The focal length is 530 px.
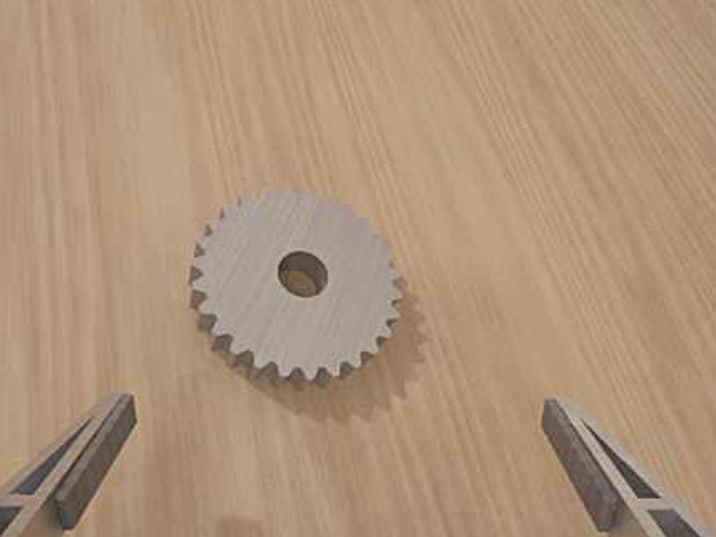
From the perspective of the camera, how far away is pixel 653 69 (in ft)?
0.894

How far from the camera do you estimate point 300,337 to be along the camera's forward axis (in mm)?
129

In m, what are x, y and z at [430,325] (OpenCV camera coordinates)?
(0.021, 0.017, 0.156)

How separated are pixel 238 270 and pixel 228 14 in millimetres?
108

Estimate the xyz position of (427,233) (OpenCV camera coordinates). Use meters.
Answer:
(0.022, -0.011, 0.172)

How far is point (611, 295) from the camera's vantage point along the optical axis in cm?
18.7

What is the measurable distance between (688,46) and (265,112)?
0.849ft

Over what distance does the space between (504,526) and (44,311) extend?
12.4 centimetres

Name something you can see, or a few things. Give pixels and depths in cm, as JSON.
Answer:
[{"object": "gear", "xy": [285, 318], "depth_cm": 13.0}]

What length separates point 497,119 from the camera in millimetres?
212

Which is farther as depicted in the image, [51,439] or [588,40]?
[588,40]

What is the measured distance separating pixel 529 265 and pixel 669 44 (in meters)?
0.199

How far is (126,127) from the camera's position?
15.3 centimetres

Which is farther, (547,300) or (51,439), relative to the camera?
(547,300)

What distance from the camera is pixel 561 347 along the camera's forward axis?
0.169 meters

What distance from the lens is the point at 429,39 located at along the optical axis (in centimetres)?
22.1

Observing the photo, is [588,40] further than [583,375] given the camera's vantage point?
Yes

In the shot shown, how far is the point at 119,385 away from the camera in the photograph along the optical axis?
0.121m
